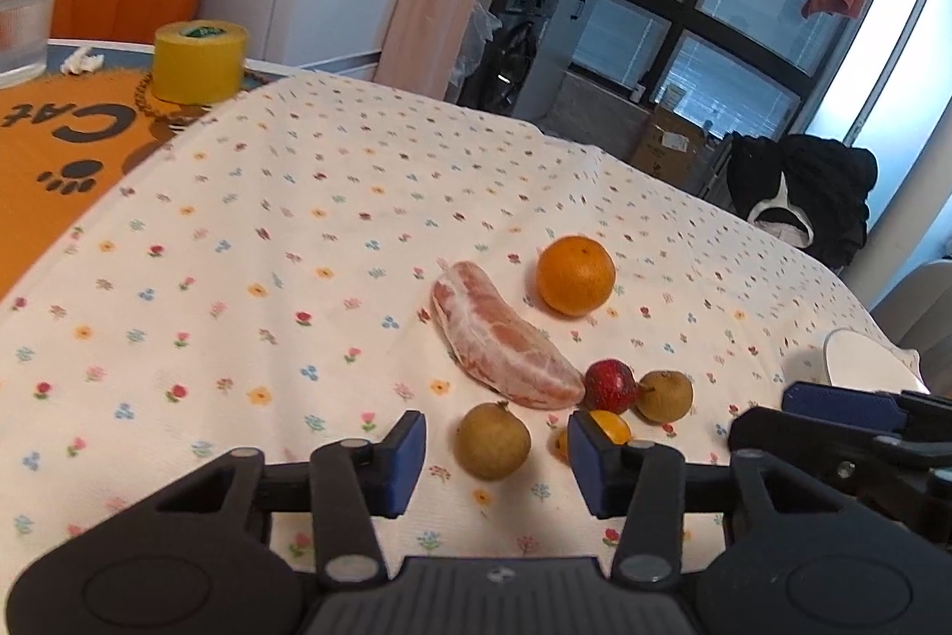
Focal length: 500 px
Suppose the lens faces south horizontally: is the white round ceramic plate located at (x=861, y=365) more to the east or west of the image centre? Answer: west
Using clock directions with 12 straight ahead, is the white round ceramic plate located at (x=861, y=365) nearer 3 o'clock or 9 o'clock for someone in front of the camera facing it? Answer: 9 o'clock
